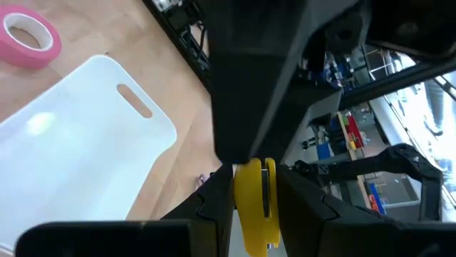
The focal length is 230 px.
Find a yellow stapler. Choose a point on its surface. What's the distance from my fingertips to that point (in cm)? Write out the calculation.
Where the fingertips would meet: pixel (251, 171), depth ≈ 11.0 cm
Yellow stapler: pixel (251, 203), depth ≈ 9.4 cm
Forward = object depth - fingertip depth = 9.4 - 11.0 = -1.6 cm
Right of the fingertips ≈ -0.1 cm
Down from the fingertips ≈ 1.0 cm
Distance = sqrt(forward^2 + right^2 + down^2) = sqrt((-1.6)^2 + (-0.1)^2 + 1.0^2) = 1.9 cm
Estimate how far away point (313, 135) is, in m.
4.29
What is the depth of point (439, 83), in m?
3.87
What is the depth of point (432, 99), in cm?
409.7
